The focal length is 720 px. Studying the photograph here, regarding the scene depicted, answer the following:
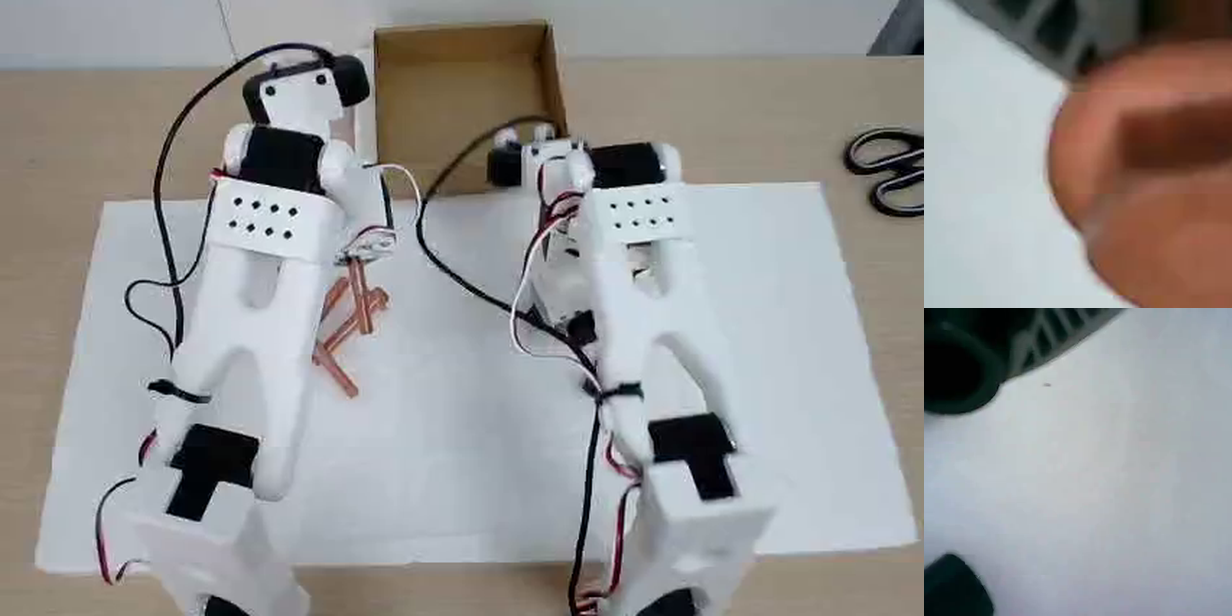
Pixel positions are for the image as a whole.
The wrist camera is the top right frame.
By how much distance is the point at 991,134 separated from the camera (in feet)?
0.76

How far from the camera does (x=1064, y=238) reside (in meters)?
0.24

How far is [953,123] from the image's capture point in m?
0.23

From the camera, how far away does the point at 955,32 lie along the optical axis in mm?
225

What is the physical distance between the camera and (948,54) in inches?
8.91

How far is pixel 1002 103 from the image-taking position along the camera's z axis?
0.757 ft

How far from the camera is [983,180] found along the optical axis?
23.3cm

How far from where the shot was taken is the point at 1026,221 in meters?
0.24

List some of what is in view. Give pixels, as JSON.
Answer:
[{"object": "copper bolt", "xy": [1202, 181]}]
